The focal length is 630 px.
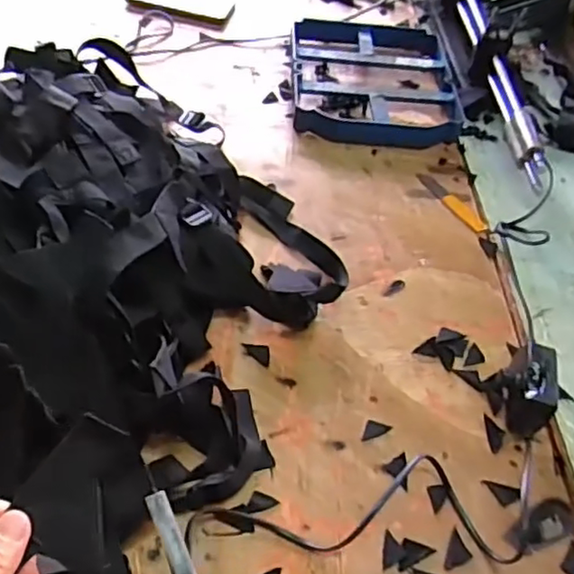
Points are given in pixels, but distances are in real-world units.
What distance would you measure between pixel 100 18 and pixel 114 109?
38.9cm

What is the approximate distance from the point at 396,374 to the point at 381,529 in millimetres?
147

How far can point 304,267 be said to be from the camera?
0.660m

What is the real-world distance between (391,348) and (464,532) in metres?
0.176

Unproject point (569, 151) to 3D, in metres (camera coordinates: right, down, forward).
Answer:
(0.368, -0.177, 0.843)

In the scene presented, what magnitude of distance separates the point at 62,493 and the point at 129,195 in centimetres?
31.2

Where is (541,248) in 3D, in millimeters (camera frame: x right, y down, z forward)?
(281, -42, 709)

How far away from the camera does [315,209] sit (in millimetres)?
718

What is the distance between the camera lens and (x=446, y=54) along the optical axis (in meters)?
0.917

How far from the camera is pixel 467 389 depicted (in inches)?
23.29

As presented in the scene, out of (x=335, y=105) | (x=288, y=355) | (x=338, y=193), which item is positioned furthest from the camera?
(x=335, y=105)

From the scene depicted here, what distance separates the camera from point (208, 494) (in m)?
0.489

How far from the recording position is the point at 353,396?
22.68 inches

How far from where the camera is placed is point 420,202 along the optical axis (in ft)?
2.451

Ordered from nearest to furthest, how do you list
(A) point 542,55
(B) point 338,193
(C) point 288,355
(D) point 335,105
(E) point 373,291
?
(C) point 288,355
(E) point 373,291
(B) point 338,193
(D) point 335,105
(A) point 542,55

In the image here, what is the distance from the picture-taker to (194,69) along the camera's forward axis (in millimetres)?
876

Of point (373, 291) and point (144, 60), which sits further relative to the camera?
point (144, 60)

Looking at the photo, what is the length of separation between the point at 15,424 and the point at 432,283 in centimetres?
42.9

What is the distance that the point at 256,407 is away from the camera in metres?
0.559

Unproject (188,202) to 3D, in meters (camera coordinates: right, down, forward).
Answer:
(-0.094, -0.080, 0.598)

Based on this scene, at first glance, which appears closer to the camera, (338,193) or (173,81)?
(338,193)

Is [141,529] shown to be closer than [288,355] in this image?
Yes

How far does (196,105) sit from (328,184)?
0.689ft
